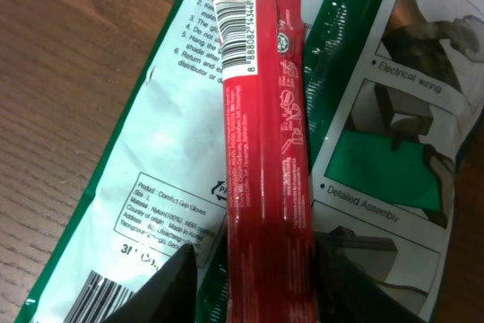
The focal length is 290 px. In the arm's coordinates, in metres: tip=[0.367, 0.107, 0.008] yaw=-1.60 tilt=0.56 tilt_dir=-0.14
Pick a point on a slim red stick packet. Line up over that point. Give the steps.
Slim red stick packet: pixel (272, 292)
Where the gripper would land: (247, 266)
Offset right in the picture ≈ 0.007 m
Offset up in the picture ≈ -0.008 m
Picture right, in the arm's axes = (cos(yaw), sin(yaw)) = (cos(-1.60), sin(-1.60)) = (-0.029, -1.000)
Picture up, in the arm's axes = (-sin(yaw), cos(yaw)) = (1.000, -0.029)
Move = offset right × picture right + offset up × picture up = 0.007 × (-0.029, -1.000) + (-0.008) × (1.000, -0.029) = (-0.008, -0.007) m
Target = tip + move = (0.367, 0.107) + (-0.008, -0.007) = (0.359, 0.100) m
Distance to move = √((-0.008)² + (-0.007)²) = 0.011 m
Lined up before moving (within 0.02 m)? 0.011 < 0.02, so yes
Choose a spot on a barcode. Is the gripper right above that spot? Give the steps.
Barcode: pixel (242, 39)
Where the gripper would land: (247, 266)
Offset right in the picture ≈ -0.003 m
Offset up in the picture ≈ 0.074 m
Picture right, in the arm's axes = (cos(yaw), sin(yaw)) = (cos(-1.60), sin(-1.60)) = (-0.029, -1.000)
Picture up, in the arm's axes = (-sin(yaw), cos(yaw)) = (1.000, -0.029)
Move = offset right × picture right + offset up × picture up = -0.003 × (-0.029, -1.000) + 0.074 × (1.000, -0.029) = (0.074, 0.001) m
Target = tip + move = (0.367, 0.107) + (0.074, 0.001) = (0.441, 0.108) m
Distance to move = √(0.074² + 0.001²) = 0.074 m
Lined up (within 0.02 m)? 0.074 ≥ 0.02, so no
